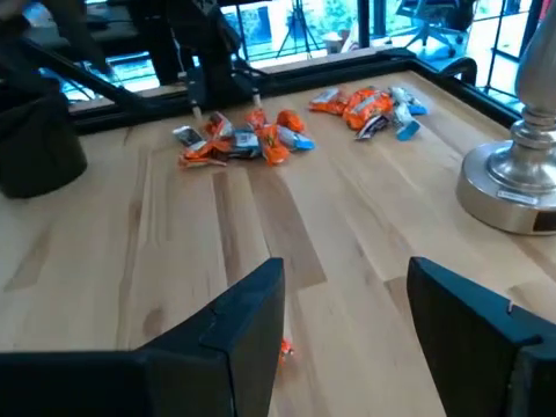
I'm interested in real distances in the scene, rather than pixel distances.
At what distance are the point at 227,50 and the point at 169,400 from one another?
0.657 metres

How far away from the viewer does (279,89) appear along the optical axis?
27.40 inches

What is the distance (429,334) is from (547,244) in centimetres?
32.0

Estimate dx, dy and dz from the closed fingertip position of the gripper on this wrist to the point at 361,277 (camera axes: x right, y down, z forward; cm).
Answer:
(5.4, 4.3, 22.4)

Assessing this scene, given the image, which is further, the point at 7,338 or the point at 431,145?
the point at 431,145

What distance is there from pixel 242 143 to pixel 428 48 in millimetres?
3581

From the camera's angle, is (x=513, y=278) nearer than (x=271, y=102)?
Yes

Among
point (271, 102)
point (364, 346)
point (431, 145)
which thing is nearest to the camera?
point (364, 346)

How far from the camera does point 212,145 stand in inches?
20.57

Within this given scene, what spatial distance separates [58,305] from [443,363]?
374 mm

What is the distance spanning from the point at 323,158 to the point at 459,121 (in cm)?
21.7

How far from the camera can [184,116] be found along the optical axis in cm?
67.9

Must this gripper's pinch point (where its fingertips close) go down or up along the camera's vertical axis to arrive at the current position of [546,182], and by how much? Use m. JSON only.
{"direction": "up", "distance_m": 0.043}

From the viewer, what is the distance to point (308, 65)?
29.78 inches

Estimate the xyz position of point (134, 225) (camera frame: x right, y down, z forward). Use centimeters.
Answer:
(-16.2, 1.9, 44.7)

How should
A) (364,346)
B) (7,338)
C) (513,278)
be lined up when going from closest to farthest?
(364,346), (513,278), (7,338)

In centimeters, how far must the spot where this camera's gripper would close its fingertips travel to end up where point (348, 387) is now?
18.5

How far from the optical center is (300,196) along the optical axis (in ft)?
1.453

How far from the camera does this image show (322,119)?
0.593 m

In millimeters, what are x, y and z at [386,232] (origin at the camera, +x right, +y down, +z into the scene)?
(110, 24, 372)

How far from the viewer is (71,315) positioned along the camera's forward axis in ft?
1.154

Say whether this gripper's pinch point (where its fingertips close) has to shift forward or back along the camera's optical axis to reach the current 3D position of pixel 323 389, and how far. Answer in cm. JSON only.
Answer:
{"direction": "forward", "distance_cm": 15.1}

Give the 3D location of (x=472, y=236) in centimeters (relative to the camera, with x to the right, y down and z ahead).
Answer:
(18.9, 2.8, 34.8)

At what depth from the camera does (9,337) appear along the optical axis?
34.4 cm

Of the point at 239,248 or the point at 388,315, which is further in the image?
the point at 239,248

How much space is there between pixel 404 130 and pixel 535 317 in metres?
0.479

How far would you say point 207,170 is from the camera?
519 mm
